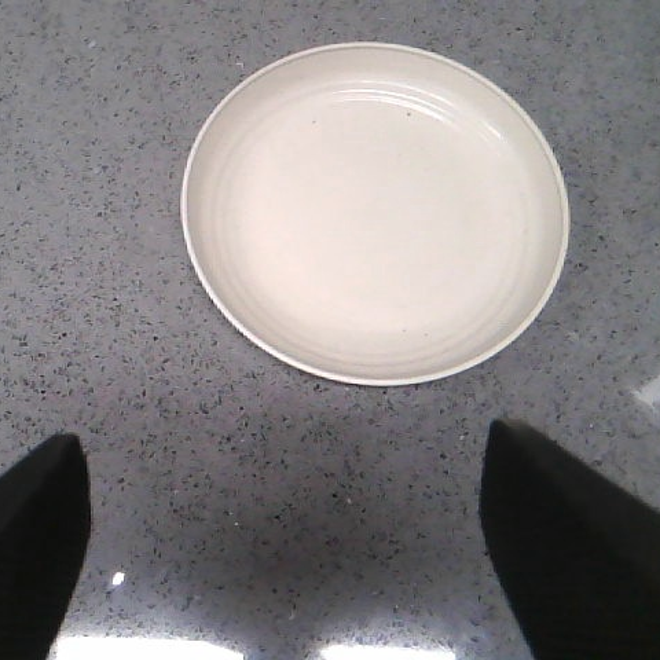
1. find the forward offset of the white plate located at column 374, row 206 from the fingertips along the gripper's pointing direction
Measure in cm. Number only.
25.8
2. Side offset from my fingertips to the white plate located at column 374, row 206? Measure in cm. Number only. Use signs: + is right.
5.3
